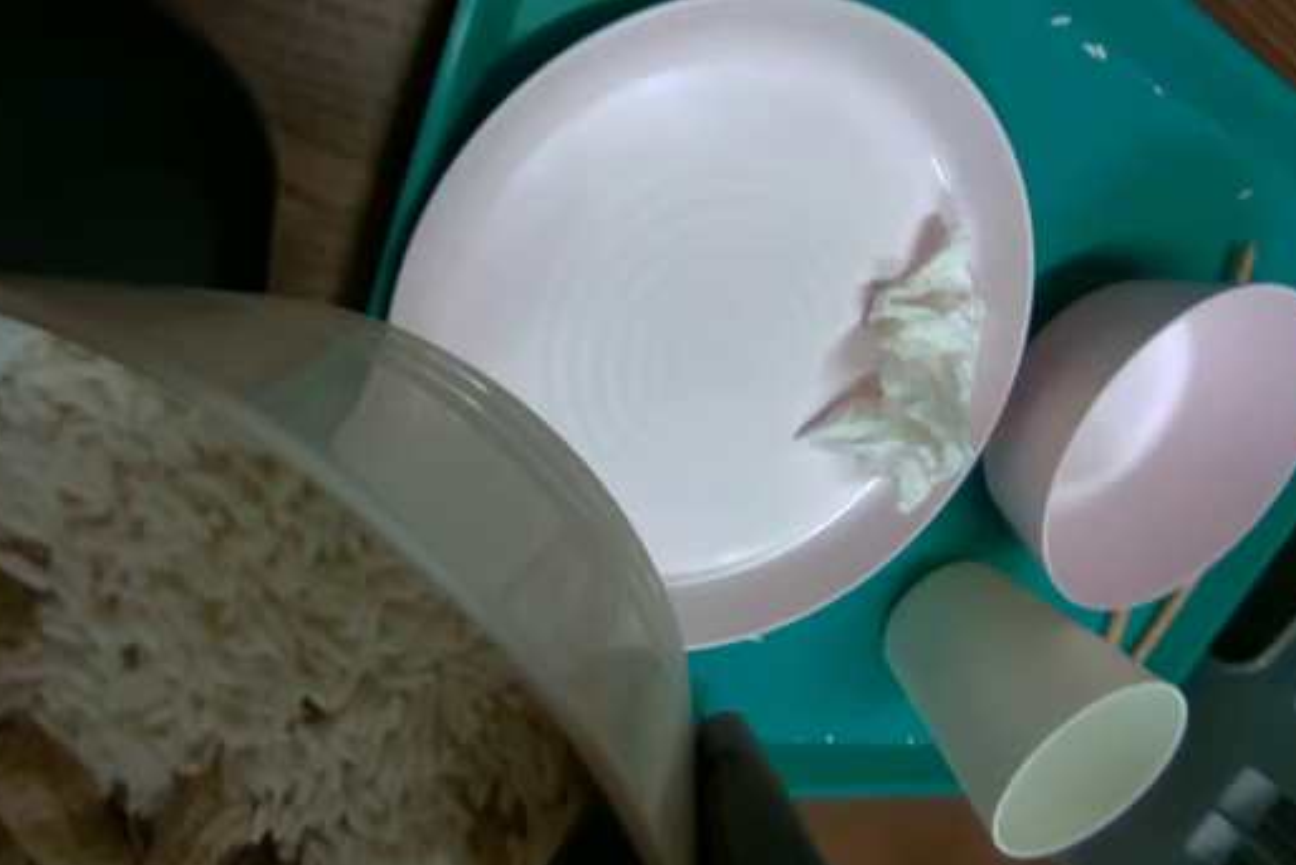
Input: What's the 3D distance the round plate at [707, 175] to the cup at [1055, 719]? A rough figure will do. Say it as you would aloud.
Output: Nineteen centimetres
Input: Give me the range from the camera to the cup at [1055, 719]. A rough figure will do. Say it as you would aloud.
Output: Twenty-five centimetres
Input: Tell me the distance from the viewpoint to the tissue at [898, 427]. A rough figure will do. Say it as you would aloud.
Output: Twenty-four centimetres
Input: Give an estimate of the distance between the white bowl at [1161, 414] and the tissue at [898, 427]. A rough figure will do. Say it as you would aloud.
Output: Fifteen centimetres
Input: Does the width of the cup at [1055, 719] exceed 5 centimetres?
Output: Yes
Input: narrower than 8.7 centimetres, the white bowl at [1161, 414]?
Output: No
